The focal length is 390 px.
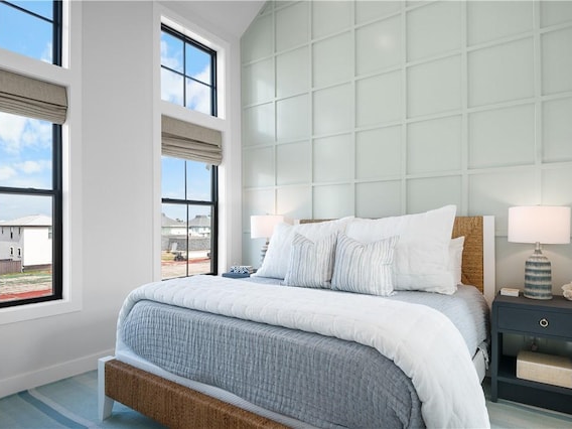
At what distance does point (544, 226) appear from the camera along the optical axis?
2.25 m

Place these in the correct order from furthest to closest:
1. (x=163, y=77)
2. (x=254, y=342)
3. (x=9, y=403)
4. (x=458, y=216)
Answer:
(x=163, y=77) > (x=458, y=216) > (x=9, y=403) > (x=254, y=342)

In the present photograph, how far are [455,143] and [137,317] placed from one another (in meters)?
2.50

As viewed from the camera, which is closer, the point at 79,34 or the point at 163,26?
the point at 79,34

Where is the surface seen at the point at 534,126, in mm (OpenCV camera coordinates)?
(1709, -606, 2601)

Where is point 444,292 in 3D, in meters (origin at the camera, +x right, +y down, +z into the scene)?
(0.96, 0.47, 2.31)

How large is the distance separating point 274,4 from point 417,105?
6.58 ft

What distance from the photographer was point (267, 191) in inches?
160

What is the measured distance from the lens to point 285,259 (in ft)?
9.28

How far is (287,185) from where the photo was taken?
389 centimetres

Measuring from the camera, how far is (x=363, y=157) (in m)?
3.38

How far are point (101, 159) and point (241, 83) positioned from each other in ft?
6.21

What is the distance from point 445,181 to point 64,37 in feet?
10.0

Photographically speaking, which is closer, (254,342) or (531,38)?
(254,342)

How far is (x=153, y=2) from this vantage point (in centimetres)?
342

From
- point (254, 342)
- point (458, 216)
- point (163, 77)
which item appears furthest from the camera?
point (163, 77)

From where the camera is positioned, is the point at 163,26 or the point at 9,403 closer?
the point at 9,403

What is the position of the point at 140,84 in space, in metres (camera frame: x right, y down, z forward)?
(-1.23, -1.11, 3.32)

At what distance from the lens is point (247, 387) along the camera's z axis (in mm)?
1570

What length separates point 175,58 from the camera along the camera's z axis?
377cm

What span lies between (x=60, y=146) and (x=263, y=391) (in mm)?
2402

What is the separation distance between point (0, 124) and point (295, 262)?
218cm

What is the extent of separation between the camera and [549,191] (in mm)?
2542
